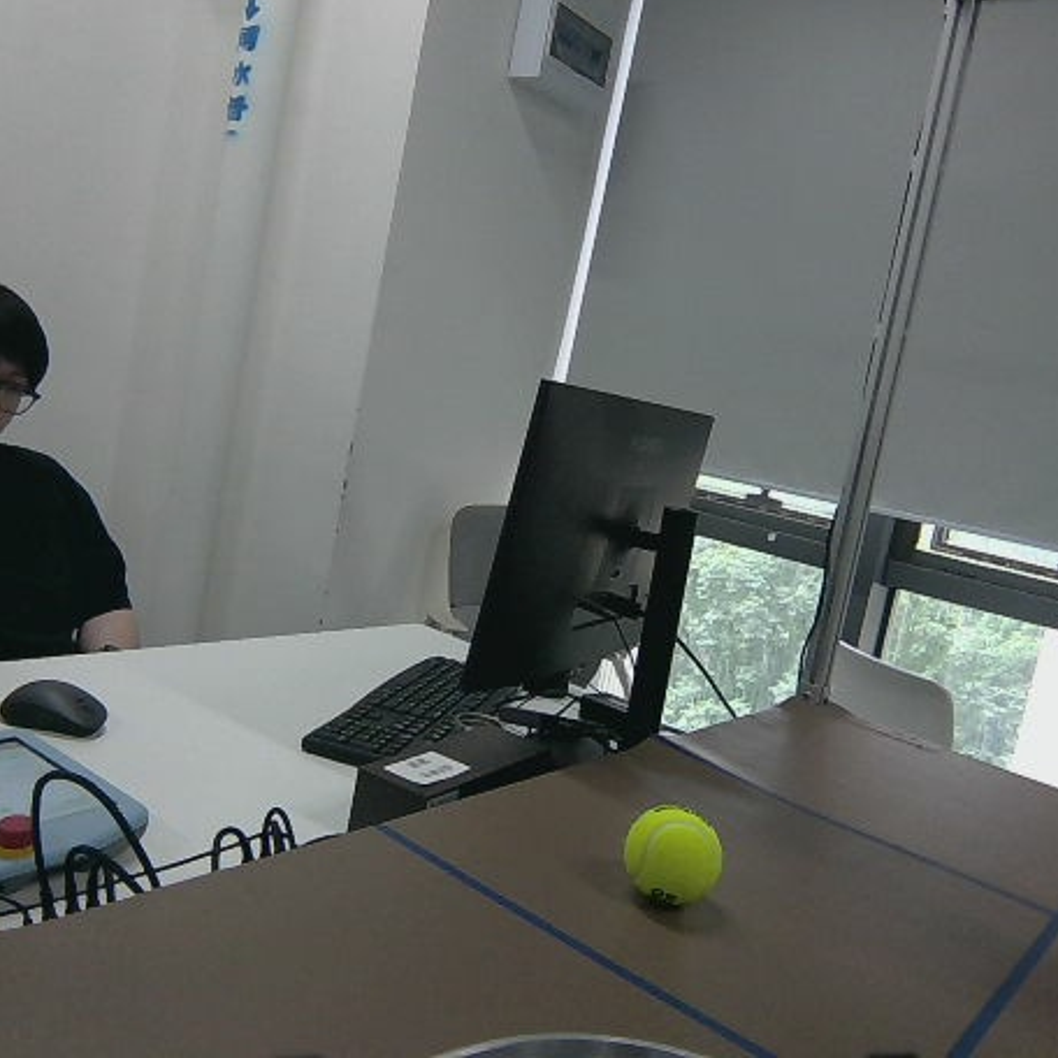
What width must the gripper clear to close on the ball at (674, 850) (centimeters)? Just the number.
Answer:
7
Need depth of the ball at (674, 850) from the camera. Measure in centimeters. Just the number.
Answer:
75
